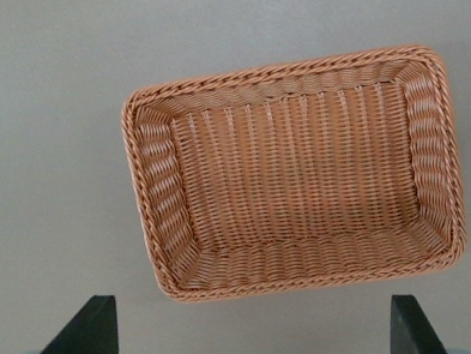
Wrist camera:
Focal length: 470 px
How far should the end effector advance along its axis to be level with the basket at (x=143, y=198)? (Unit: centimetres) 33.4
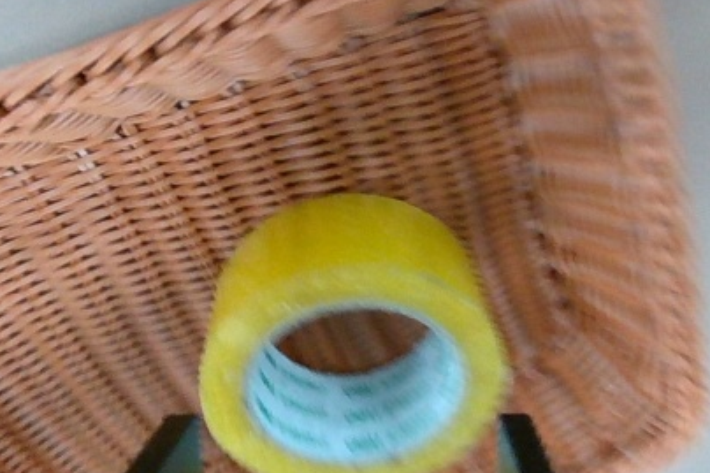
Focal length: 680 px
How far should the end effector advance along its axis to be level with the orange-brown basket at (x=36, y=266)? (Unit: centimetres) 10.1
